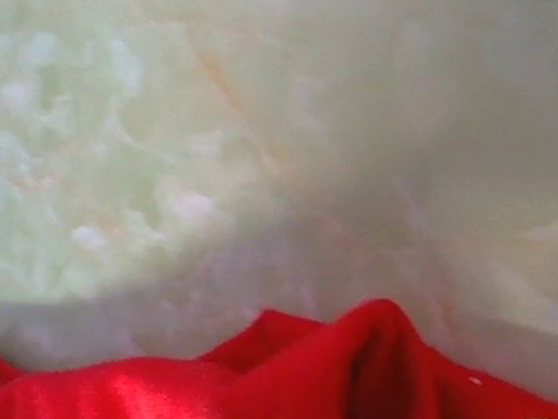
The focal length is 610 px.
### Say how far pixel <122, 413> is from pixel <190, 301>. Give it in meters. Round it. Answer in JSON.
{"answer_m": 0.03}

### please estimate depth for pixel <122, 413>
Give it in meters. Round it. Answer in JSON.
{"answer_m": 0.13}

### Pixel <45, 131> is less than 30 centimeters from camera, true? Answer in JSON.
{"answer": true}

